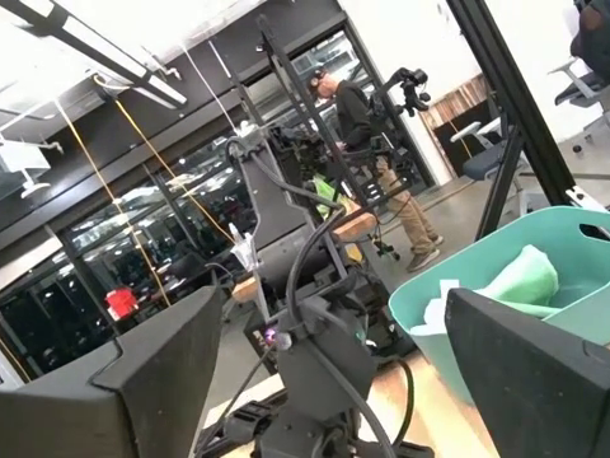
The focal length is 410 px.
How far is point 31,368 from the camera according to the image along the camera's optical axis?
4.328m

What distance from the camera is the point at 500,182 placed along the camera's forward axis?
0.636m

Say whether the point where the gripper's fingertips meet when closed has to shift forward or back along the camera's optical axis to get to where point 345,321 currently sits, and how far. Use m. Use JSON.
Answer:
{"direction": "forward", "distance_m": 0.201}

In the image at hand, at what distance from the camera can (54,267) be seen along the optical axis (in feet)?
14.048

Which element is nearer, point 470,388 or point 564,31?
point 470,388

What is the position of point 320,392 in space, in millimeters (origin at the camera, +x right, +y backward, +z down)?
(11, -276, 110)

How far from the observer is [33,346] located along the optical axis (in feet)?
14.218

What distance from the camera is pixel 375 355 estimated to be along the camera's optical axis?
678 millimetres

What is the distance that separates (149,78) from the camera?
2.999m

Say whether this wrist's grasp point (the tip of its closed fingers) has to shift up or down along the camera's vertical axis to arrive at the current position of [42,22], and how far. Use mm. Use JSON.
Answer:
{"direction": "up", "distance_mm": 906}

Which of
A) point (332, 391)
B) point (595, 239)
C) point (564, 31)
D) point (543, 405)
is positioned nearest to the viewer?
point (543, 405)

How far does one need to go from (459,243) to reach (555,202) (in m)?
2.705

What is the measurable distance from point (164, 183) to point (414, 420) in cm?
415.7

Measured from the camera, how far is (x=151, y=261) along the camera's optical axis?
4332mm

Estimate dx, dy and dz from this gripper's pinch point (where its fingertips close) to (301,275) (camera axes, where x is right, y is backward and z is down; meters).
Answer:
(-0.012, -0.237, 0.019)

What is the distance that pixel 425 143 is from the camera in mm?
4361

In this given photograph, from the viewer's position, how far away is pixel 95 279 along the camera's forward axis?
4.327 meters

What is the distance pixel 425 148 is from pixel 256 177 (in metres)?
4.215

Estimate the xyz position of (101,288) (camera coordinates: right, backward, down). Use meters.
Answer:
(-2.170, -4.333, 0.630)

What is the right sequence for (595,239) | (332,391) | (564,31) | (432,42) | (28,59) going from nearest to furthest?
(332,391), (595,239), (28,59), (564,31), (432,42)

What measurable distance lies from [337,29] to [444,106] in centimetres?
133.5

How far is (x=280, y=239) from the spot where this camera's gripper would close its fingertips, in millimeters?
260

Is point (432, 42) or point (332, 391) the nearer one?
point (332, 391)

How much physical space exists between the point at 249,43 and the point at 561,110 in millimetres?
2966

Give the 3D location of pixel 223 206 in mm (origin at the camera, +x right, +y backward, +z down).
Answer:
(-860, -4318, -231)

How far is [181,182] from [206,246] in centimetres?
71.4

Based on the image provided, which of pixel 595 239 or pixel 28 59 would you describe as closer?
pixel 595 239
